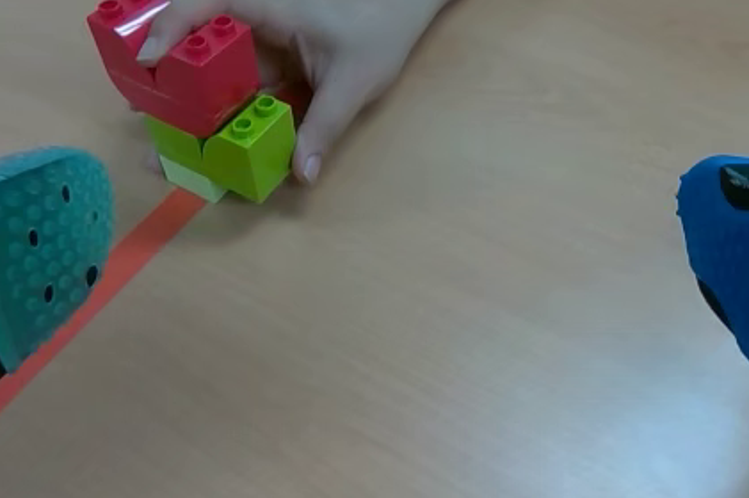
The physical width of the green brick seen at [249, 150] comes out to 4.8 cm.
The range from the camera to the reddish studded block seen at [203, 82] is 28.9 cm.
